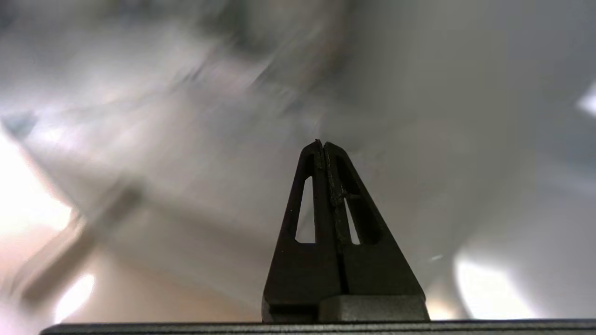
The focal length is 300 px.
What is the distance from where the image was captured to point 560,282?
1.306 ft

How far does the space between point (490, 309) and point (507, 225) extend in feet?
0.469

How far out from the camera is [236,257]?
0.386 meters

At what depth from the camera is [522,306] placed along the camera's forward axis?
37.6 centimetres

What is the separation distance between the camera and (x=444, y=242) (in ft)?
1.435

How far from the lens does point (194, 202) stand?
0.438 meters

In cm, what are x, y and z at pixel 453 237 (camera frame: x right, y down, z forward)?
(22.4, 10.0, 44.2)

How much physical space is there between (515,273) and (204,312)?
40.8 cm

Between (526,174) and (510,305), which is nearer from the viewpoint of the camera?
(510,305)

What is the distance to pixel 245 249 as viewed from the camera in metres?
0.389

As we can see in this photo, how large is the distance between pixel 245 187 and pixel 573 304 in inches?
17.68

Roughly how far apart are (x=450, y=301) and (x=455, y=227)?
0.114 m

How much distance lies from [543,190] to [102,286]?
665 millimetres

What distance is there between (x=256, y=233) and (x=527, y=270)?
1.209 ft

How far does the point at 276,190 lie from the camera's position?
0.439 metres

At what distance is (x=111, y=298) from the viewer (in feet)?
1.247

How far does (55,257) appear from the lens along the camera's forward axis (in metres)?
0.414

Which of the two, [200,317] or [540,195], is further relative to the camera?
[540,195]

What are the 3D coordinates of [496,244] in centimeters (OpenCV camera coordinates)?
(28.3, 10.8, 43.5)

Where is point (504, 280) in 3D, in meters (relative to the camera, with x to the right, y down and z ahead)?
(0.271, 0.147, 0.398)

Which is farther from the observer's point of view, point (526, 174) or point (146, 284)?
point (526, 174)
